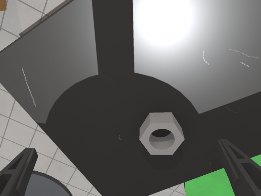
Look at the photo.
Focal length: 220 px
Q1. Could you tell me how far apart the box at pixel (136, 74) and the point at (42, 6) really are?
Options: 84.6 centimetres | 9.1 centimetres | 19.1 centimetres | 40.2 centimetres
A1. 9.1 centimetres

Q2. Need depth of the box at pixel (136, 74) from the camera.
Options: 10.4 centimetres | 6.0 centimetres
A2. 10.4 centimetres

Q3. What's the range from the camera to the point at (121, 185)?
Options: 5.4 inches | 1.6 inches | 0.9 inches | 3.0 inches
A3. 5.4 inches

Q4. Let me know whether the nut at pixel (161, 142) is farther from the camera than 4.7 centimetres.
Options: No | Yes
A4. Yes

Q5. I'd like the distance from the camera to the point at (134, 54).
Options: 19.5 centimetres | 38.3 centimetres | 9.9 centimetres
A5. 9.9 centimetres

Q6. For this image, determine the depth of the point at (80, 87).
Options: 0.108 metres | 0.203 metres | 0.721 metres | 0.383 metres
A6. 0.108 metres

